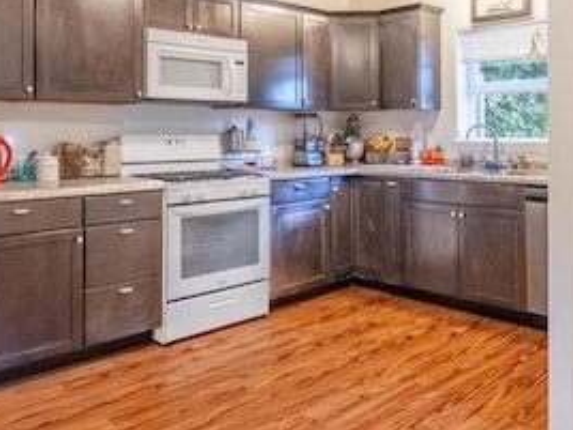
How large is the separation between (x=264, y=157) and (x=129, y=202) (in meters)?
1.62

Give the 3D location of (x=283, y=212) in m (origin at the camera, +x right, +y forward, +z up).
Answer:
(-0.02, 4.06, 0.03)

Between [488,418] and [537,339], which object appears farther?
[537,339]

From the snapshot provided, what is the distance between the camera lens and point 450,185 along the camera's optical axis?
3869 mm

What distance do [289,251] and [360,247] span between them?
65 cm

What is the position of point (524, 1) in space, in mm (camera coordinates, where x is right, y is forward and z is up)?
(1700, 4057, 1525)

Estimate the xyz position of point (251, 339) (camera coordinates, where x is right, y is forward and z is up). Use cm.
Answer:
(-19, 354, -68)

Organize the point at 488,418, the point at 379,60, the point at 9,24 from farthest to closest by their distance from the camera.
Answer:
the point at 379,60
the point at 9,24
the point at 488,418

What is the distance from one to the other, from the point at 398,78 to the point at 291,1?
1136mm

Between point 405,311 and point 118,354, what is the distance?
1797 millimetres

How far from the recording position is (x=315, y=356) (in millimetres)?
3259

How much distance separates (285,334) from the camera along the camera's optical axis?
11.8 ft

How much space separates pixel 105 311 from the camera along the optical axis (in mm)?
3208

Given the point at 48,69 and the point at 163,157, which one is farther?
the point at 163,157

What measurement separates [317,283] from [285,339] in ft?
2.83

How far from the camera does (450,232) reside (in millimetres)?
3917

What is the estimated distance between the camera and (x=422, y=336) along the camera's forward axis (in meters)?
3.52

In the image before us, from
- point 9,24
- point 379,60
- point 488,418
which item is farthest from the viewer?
point 379,60

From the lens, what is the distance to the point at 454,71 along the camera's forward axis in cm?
457

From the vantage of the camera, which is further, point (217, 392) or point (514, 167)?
point (514, 167)

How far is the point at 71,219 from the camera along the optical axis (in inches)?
120

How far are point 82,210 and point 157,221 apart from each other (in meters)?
0.43

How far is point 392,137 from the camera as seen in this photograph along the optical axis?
4.94m
